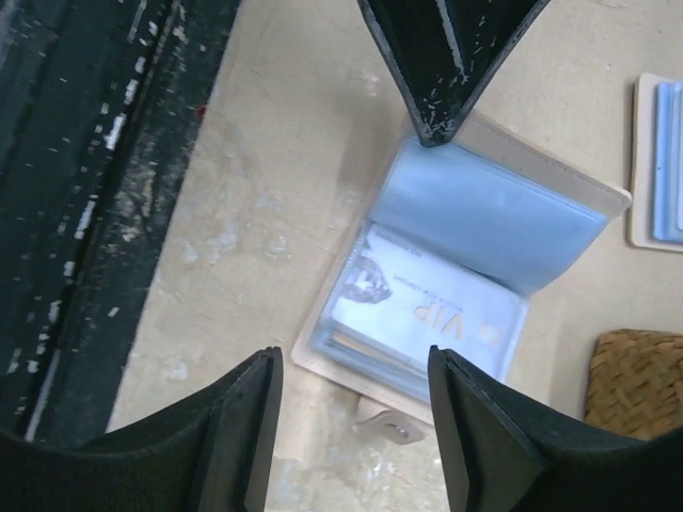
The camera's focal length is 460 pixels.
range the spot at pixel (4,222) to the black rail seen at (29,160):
31 mm
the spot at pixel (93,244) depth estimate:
242 mm
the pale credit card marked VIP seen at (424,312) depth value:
221 mm
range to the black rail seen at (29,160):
224 mm
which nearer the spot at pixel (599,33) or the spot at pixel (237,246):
the spot at pixel (237,246)
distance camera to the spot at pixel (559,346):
250 mm
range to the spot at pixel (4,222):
219 mm
